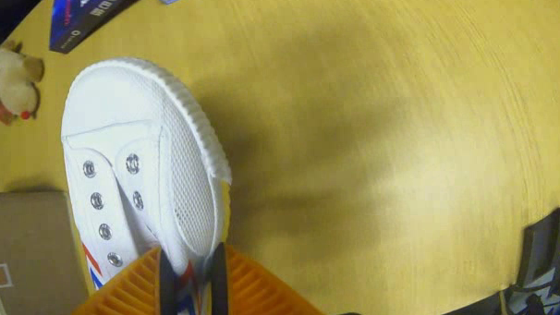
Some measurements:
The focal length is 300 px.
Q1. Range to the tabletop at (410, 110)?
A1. About 251mm

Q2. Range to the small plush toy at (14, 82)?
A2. About 393mm

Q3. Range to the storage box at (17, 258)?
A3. About 266mm

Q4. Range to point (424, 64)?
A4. About 246mm

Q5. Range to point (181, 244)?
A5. About 121mm

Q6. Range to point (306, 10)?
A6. About 282mm

